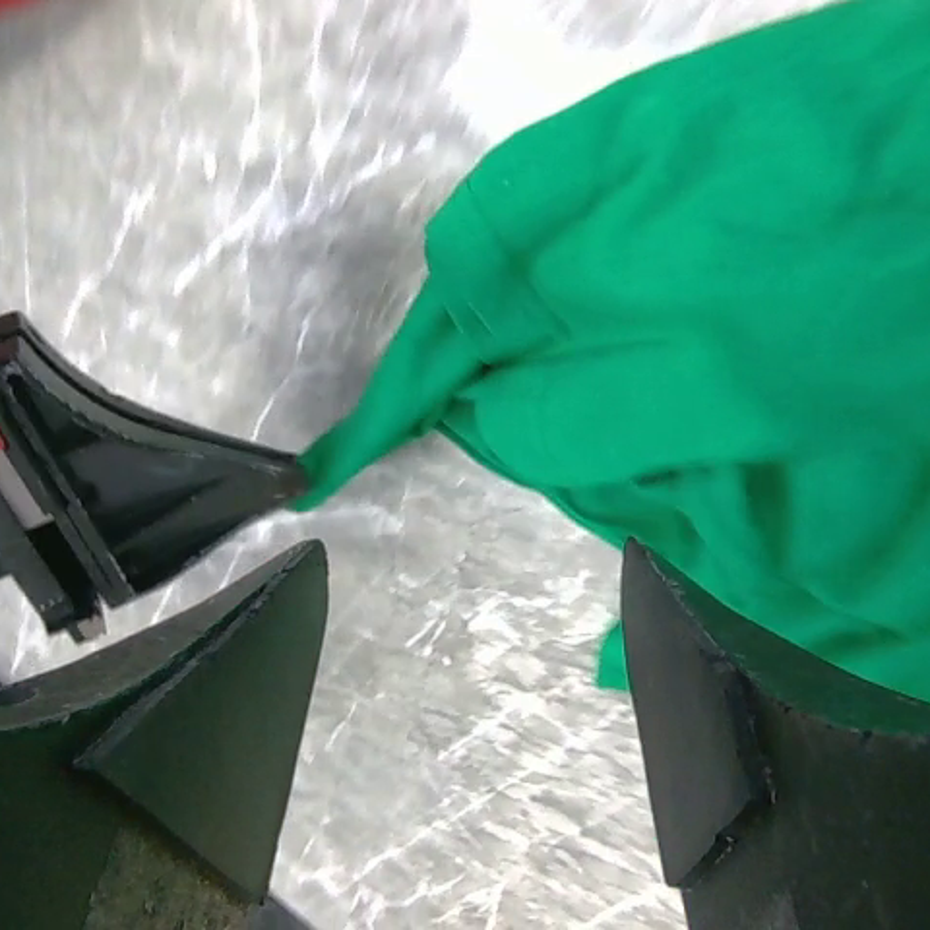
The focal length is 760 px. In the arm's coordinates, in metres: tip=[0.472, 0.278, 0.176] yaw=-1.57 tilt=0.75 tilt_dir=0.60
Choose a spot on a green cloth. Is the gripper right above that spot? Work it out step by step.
Green cloth: at (764, 309)
Where the gripper would land: (664, 423)
Gap right in the picture ≈ 0.028 m
Gap up in the picture ≈ 0.039 m
Picture right, in the arm's axes = (cos(yaw), sin(yaw)) = (cos(-1.57), sin(-1.57)) = (0.001, -1.000)
Picture up, in the arm's axes = (-sin(yaw), cos(yaw)) = (1.000, 0.001)
Move = gap right × picture right + gap up × picture up = 0.028 × (0.001, -1.000) + 0.039 × (1.000, 0.001) = (0.039, -0.028) m
Target = tip + move = (0.472, 0.278) + (0.039, -0.028) = (0.511, 0.250) m
Length of the move = √(0.039² + (-0.028)²) = 0.048 m
Lined up (within 0.02 m)? 0.048 ≥ 0.02, so no
